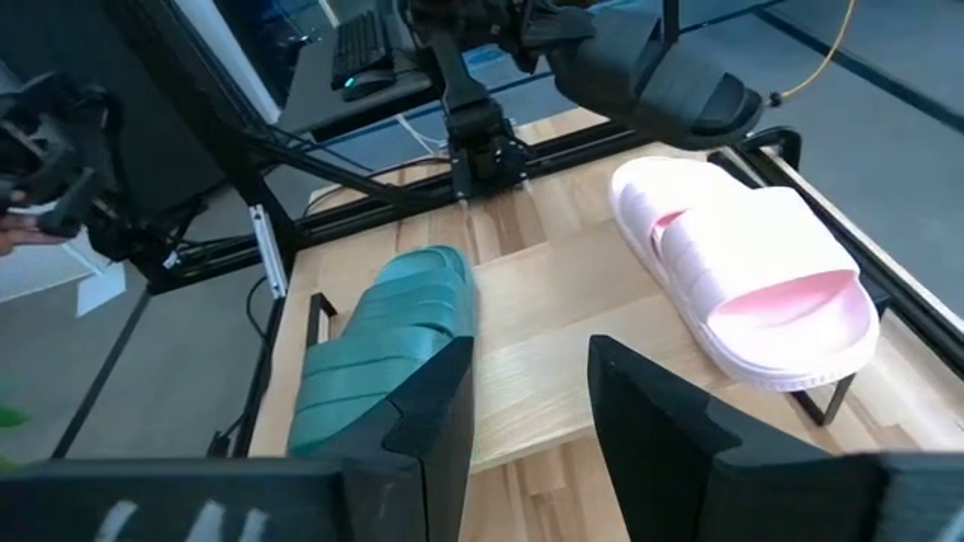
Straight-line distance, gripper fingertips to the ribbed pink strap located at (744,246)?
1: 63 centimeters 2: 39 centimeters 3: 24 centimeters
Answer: 3
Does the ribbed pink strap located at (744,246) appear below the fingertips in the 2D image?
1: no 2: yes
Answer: 1
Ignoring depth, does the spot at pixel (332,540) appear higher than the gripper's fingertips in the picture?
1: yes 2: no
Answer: 2
